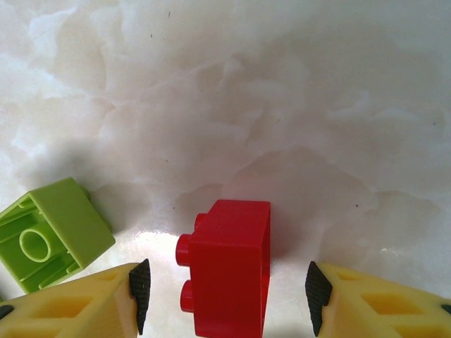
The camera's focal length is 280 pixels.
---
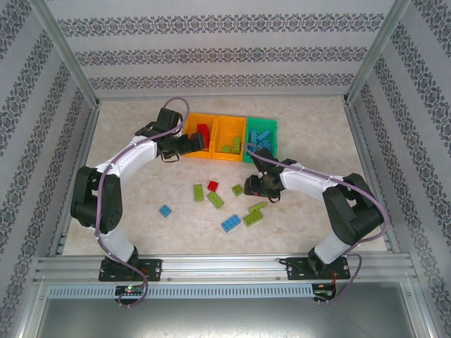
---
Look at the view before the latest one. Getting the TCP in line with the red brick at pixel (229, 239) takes 0.0cm right and 2.5cm up.
